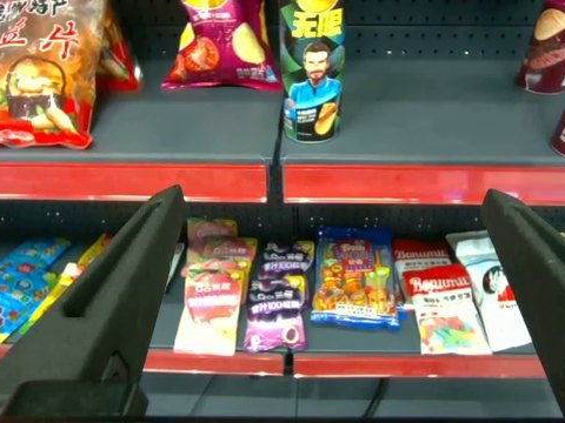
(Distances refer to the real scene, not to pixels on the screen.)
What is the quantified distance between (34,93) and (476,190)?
0.490 m

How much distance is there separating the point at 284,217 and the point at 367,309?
11.05 inches

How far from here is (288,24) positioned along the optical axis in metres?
0.362

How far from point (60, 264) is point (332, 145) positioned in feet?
2.366

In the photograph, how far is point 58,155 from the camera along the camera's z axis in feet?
1.420

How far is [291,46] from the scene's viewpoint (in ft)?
1.225

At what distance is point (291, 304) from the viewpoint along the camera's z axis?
0.730 metres

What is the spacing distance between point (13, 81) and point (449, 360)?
753 millimetres

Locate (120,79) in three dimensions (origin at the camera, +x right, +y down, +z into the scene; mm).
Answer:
(-226, -186, 561)

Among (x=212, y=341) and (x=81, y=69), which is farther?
(x=212, y=341)

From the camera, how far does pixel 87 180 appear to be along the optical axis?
42.9 cm

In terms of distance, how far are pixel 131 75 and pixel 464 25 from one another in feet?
1.639

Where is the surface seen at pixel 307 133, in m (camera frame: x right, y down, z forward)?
(0.029, -0.085, 0.424)

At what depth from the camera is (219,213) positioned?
877 mm

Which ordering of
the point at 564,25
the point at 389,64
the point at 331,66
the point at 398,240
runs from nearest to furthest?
the point at 331,66, the point at 564,25, the point at 389,64, the point at 398,240

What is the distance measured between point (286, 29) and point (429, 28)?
12.94 inches

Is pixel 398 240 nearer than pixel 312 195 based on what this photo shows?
No

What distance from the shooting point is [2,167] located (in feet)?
1.445

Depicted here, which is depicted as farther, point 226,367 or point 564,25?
point 226,367

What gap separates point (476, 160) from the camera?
1.280 ft

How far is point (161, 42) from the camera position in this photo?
0.630 m

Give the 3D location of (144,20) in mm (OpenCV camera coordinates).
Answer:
(-211, -295, 614)

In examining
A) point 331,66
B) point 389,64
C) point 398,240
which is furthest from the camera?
point 398,240
